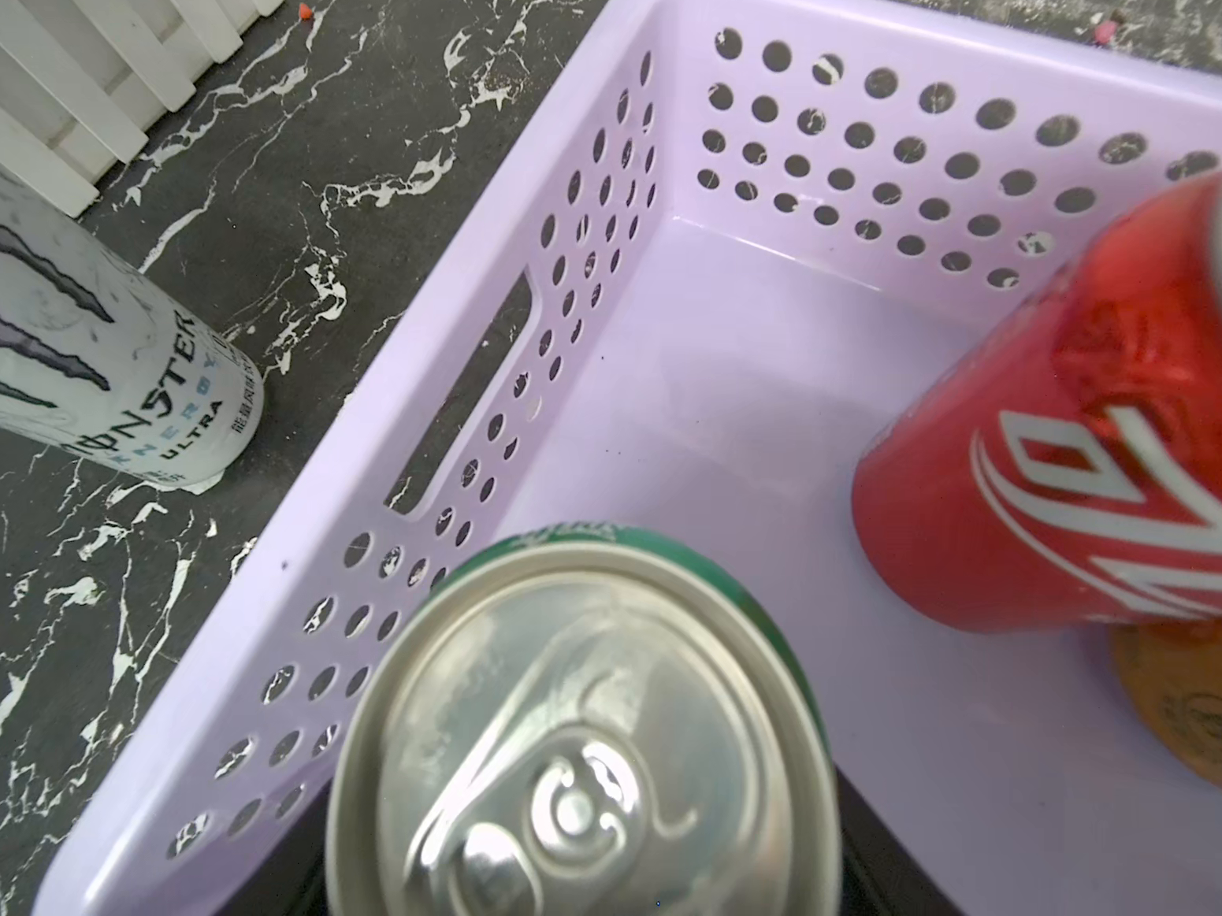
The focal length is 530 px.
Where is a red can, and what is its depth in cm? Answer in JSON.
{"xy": [1127, 468], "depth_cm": 8.0}
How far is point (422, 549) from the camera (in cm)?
14.8
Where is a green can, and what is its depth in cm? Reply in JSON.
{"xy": [586, 760], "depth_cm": 6.0}
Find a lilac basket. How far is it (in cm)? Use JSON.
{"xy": [801, 176], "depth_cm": 18.6}
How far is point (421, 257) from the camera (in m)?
0.237
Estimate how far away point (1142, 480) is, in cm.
7.9
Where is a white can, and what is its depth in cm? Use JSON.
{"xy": [8, 320], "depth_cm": 12.9}
